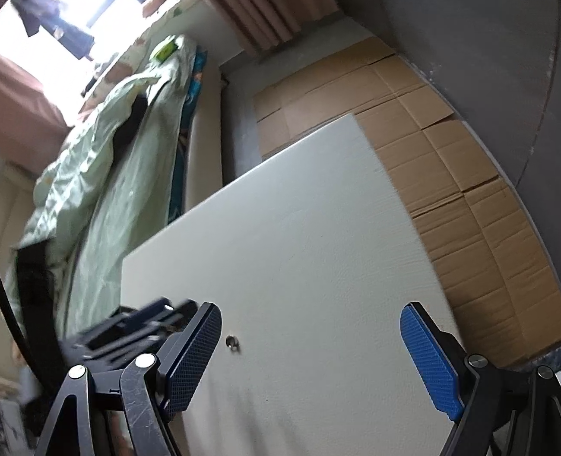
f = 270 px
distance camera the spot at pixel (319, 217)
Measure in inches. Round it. approximately 9 in
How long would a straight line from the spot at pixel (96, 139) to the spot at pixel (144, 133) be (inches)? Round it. approximately 8 in
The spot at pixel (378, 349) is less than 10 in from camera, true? yes
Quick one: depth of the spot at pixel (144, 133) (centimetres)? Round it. approximately 67 cm
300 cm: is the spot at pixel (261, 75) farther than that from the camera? no
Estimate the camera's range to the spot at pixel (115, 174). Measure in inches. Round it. approximately 26 in
